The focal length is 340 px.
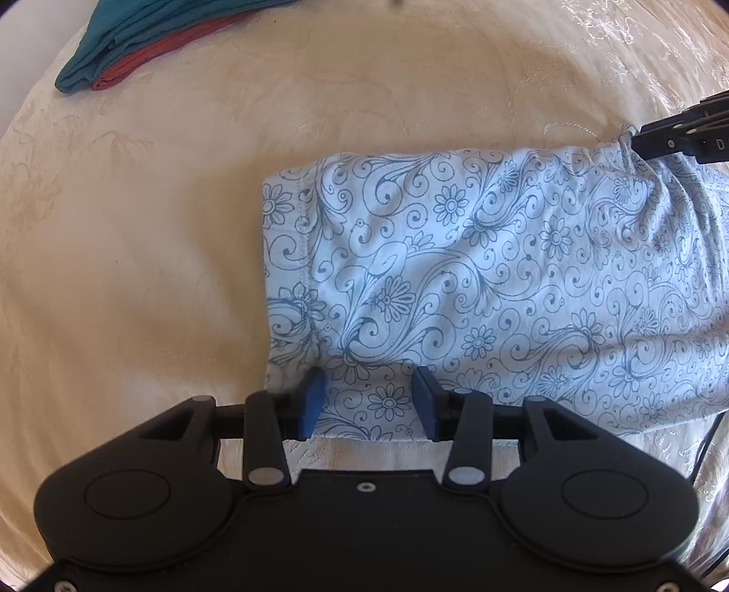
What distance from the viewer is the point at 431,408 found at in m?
0.103

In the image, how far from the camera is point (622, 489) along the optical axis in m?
0.046

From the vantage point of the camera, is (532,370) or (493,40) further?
(493,40)

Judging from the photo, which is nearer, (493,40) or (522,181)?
(522,181)

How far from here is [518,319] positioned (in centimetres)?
14.2

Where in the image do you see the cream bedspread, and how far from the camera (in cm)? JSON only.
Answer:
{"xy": [137, 251], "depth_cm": 16.2}

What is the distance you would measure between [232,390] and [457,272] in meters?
0.115

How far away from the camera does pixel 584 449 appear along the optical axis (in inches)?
2.42

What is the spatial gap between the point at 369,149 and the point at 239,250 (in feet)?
0.274

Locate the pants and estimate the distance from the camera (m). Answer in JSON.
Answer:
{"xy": [479, 283], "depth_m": 0.143}

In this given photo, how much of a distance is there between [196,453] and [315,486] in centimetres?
2.8

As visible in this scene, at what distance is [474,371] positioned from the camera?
142 millimetres

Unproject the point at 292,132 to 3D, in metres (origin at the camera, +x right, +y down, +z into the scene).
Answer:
(-0.042, -0.093, 0.170)

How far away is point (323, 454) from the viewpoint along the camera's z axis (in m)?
0.141

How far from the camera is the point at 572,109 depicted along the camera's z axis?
0.164 metres

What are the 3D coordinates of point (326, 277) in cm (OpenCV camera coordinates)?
(-1.7, -0.9, 13.8)

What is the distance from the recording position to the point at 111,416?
0.144 meters

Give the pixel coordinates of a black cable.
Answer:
(706, 437)

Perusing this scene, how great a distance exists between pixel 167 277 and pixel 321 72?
152 millimetres
